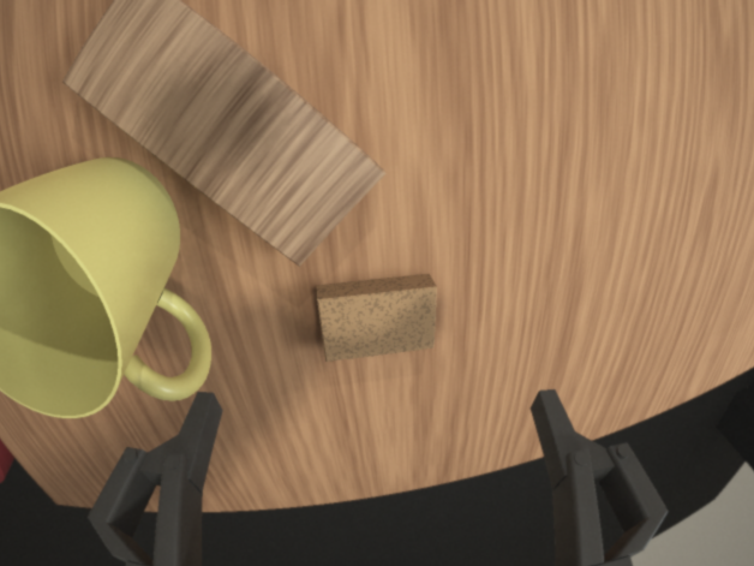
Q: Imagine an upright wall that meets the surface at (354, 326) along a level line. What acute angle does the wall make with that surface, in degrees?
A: 90 degrees
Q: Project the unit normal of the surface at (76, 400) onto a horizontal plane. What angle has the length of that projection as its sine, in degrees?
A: 89 degrees
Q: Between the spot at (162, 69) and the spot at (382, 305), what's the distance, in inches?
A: 6.3 inches
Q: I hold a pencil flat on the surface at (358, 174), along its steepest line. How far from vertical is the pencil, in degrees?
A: 90 degrees
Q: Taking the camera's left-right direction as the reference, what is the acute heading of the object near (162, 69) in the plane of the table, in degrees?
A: 44 degrees
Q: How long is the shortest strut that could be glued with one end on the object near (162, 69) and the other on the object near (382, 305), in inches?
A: 0.8 inches
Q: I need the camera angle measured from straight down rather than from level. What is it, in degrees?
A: 29 degrees
